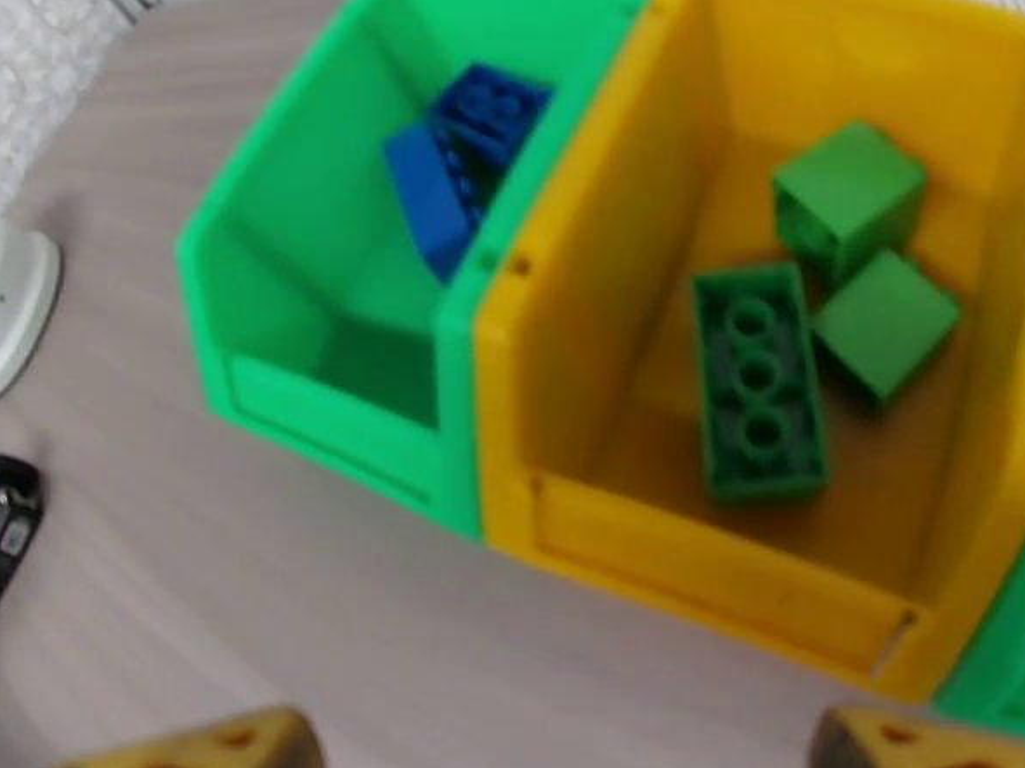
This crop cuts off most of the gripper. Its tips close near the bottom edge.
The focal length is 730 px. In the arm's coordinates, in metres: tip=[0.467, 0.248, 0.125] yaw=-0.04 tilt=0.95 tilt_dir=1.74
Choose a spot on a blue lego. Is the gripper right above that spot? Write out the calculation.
Blue lego: pixel (489, 106)
Spot straight below the gripper: (694, 726)
Gap right in the picture ≈ -0.057 m
Gap up in the picture ≈ 0.213 m
Picture right, in the arm's axes = (cos(yaw), sin(yaw)) = (cos(-0.04), sin(-0.04)) = (0.999, -0.040)
Picture up, in the arm's axes = (-sin(yaw), cos(yaw)) = (0.040, 0.999)
Move = gap right · picture right + gap up · picture up = -0.057 · (0.999, -0.040) + 0.213 · (0.040, 0.999) = (-0.048, 0.215) m
New position = tip + move = (0.467, 0.248) + (-0.048, 0.215) = (0.419, 0.463) m
Distance to move = √((-0.048)² + 0.215²) = 0.220 m
Lined up (within 0.02 m)? 0.220 ≥ 0.02, so no
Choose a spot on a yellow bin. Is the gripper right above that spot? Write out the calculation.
Yellow bin: pixel (600, 285)
Spot straight below the gripper: (694, 726)
Gap right in the picture ≈ -0.010 m
Gap up in the picture ≈ 0.109 m
Picture right, in the arm's axes = (cos(yaw), sin(yaw)) = (cos(-0.04), sin(-0.04)) = (0.999, -0.040)
Picture up, in the arm's axes = (-sin(yaw), cos(yaw)) = (0.040, 0.999)
Move = gap right · picture right + gap up · picture up = -0.010 · (0.999, -0.040) + 0.109 · (0.040, 0.999) = (-0.006, 0.109) m
New position = tip + move = (0.467, 0.248) + (-0.006, 0.109) = (0.461, 0.357) m
Distance to move = √((-0.006)² + 0.109²) = 0.109 m
Lined up (within 0.02 m)? 0.109 ≥ 0.02, so no
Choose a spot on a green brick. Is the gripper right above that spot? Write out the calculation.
Green brick: pixel (850, 195)
Spot straight below the gripper: (694, 726)
Gap right in the picture ≈ 0.061 m
Gap up in the picture ≈ 0.139 m
Picture right, in the arm's axes = (cos(yaw), sin(yaw)) = (cos(-0.04), sin(-0.04)) = (0.999, -0.040)
Picture up, in the arm's axes = (-sin(yaw), cos(yaw)) = (0.040, 0.999)
Move = gap right · picture right + gap up · picture up = 0.061 · (0.999, -0.040) + 0.139 · (0.040, 0.999) = (0.066, 0.136) m
New position = tip + move = (0.467, 0.248) + (0.066, 0.136) = (0.533, 0.384) m
Distance to move = √(0.066² + 0.136²) = 0.151 m
Lined up (within 0.02 m)? 0.151 ≥ 0.02, so no
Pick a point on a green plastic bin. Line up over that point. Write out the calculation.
Green plastic bin: pixel (330, 344)
Spot straight below the gripper: (694, 726)
Gap right in the picture ≈ -0.129 m
Gap up in the picture ≈ 0.136 m
Picture right, in the arm's axes = (cos(yaw), sin(yaw)) = (cos(-0.04), sin(-0.04)) = (0.999, -0.040)
Picture up, in the arm's axes = (-sin(yaw), cos(yaw)) = (0.040, 0.999)
Move = gap right · picture right + gap up · picture up = -0.129 · (0.999, -0.040) + 0.136 · (0.040, 0.999) = (-0.123, 0.141) m
New position = tip + move = (0.467, 0.248) + (-0.123, 0.141) = (0.344, 0.389) m
Distance to move = √((-0.123)² + 0.141²) = 0.187 m
Lined up before the move (within 0.02 m)? 0.187 ≥ 0.02, so no
